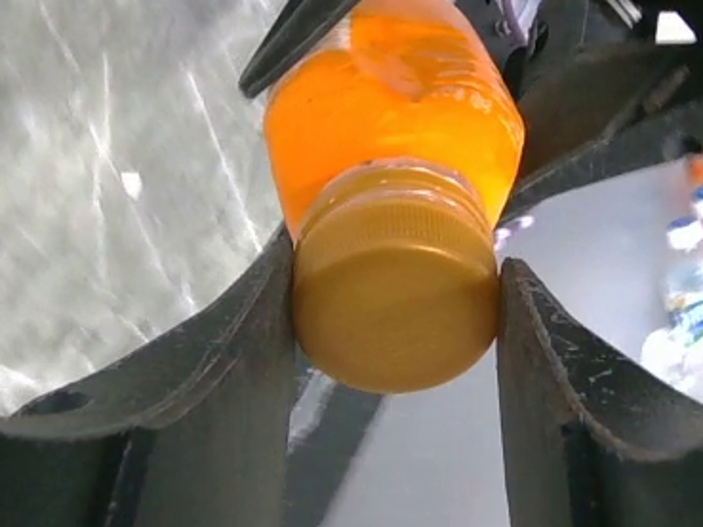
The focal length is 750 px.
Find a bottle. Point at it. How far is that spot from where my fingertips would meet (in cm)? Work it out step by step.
Where the fingertips would meet: pixel (406, 268), depth ≈ 14.9 cm
Bottle: pixel (393, 126), depth ≈ 15.4 cm
Ahead = object depth - fingertip depth = 15.4 - 14.9 = 0.5 cm
Right of the fingertips ≈ -0.3 cm
Down from the fingertips ≈ -2.9 cm
Total distance = √(ahead² + right² + down²) = √(0.5² + (-0.3)² + (-2.9)²) = 3.0 cm
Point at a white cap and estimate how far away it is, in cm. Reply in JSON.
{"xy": [686, 231], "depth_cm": 72.9}
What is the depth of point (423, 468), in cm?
44.4
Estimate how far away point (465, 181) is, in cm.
15.2
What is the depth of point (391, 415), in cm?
42.4
